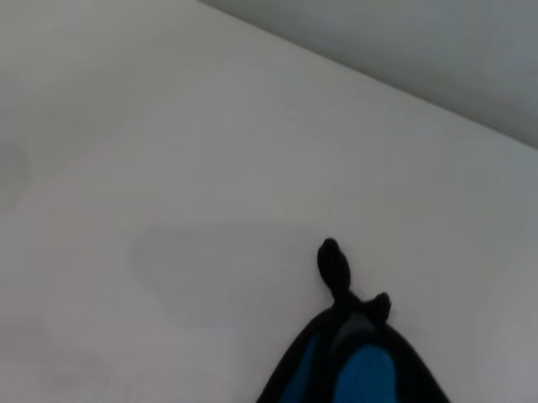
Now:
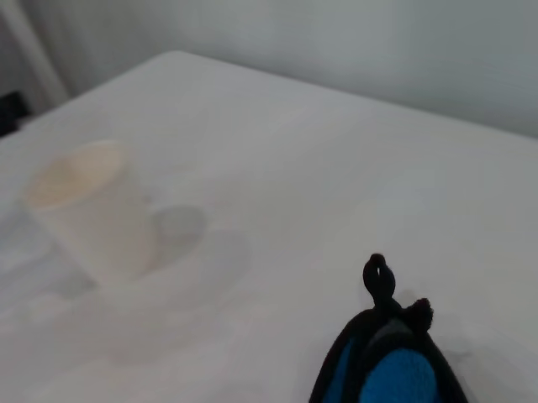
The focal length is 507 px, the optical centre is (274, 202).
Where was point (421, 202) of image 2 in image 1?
[229, 133]
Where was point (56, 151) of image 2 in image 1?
out of view
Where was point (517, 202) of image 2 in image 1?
[318, 139]
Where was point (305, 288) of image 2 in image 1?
[94, 224]
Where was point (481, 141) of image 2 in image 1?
[294, 70]
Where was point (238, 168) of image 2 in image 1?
[26, 74]
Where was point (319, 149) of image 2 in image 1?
[127, 61]
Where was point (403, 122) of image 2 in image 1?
[221, 39]
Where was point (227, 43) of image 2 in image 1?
out of view
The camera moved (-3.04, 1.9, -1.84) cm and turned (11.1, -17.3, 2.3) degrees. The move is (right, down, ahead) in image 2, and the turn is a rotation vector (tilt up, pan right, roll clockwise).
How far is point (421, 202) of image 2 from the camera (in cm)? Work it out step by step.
Match in image 1: (229, 133)
Lens distortion: small
Corrected for the turn = (229, 133) rotated by (-11.1, 17.3, -2.3) degrees = (383, 231)
Disparity in x = 383 − 421 = -38 px
Pixels from centre = 383 − 274 = 109 px
Depth = (focal length × move right − pixels from centre × move ahead) ÷ disparity = (507 × (-3.04) − 109 × (-1.84)) ÷ (-38) = (-1541.28 − (-200.56)) ÷ (-38) = -1340.72 ÷ (-38) = 35.3 cm
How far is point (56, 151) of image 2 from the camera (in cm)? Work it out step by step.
Match in image 1: out of view, so can't triangulate
Depth ≈ 56.9 cm
